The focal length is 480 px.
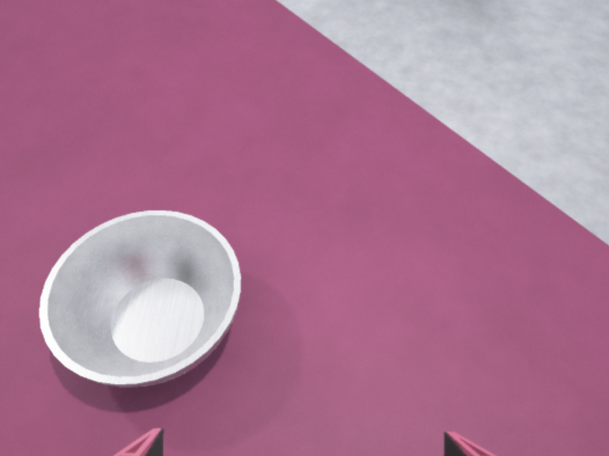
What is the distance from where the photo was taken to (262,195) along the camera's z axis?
0.30 m

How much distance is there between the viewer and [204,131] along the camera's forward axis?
0.34 metres

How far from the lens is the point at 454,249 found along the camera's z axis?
0.28m

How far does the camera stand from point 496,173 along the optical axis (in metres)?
0.32

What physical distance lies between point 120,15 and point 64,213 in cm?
22.5

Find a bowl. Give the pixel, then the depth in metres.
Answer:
(140, 299), 0.251 metres

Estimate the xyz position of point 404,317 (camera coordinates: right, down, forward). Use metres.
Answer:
(0.053, 0.048, 0.253)

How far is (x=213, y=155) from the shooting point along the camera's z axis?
322 mm

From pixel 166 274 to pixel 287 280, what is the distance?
0.07 m

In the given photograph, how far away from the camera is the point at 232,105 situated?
1.159 ft

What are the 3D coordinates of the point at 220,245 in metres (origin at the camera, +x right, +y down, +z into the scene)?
(-0.042, 0.009, 0.237)

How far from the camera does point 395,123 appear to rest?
13.59 inches

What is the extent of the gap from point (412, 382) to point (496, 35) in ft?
5.95

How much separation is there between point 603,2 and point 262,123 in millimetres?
2097

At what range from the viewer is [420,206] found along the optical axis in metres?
0.30
